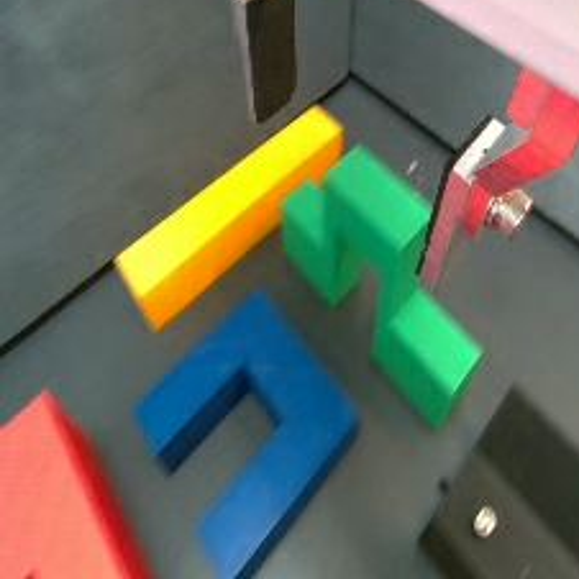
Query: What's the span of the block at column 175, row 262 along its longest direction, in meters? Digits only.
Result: 0.200
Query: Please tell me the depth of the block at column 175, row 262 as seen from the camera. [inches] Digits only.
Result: 11.4
